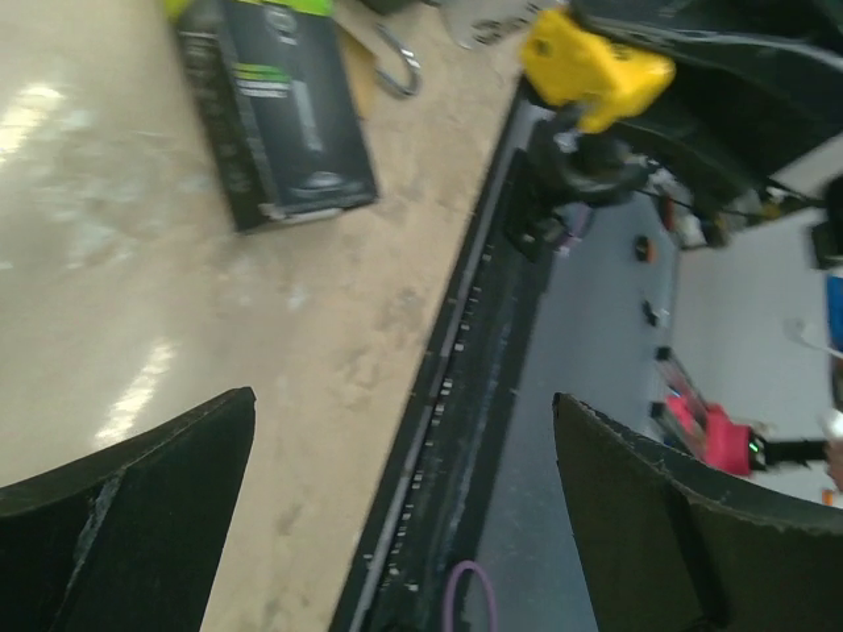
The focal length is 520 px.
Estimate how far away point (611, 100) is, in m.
0.18
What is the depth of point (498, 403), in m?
0.56
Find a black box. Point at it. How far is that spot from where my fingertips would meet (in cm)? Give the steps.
Where the fingertips would meet: pixel (401, 405), depth ~ 14.8 cm
Black box: pixel (265, 69), depth ~ 31.9 cm
Ahead = object depth - fingertip depth = 31.9 - 14.8 = 17.1 cm
Right of the fingertips ~ -9.5 cm
Down from the fingertips ~ -18.2 cm
Distance = sqrt(ahead**2 + right**2 + down**2) = sqrt(17.1**2 + (-9.5)**2 + (-18.2)**2) = 26.7 cm
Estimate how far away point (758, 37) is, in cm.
18.3
